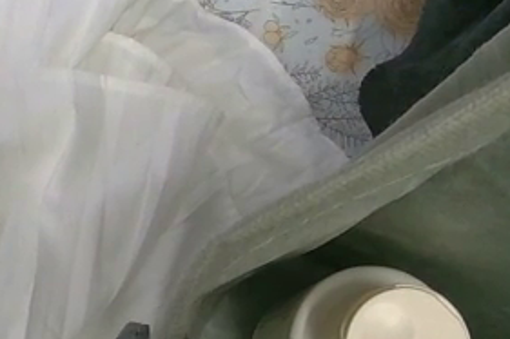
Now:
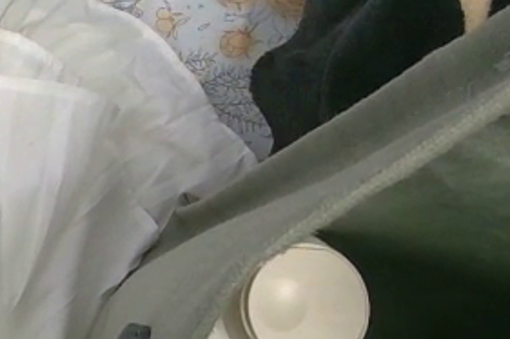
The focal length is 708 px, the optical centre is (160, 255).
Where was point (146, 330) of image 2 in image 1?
on the gripper
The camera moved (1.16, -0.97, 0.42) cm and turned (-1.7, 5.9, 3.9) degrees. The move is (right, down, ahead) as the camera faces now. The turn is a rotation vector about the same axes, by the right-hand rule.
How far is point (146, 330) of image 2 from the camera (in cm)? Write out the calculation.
Match in image 1: it moves with the camera, so can't triangulate
Depth ≈ 14.5 cm
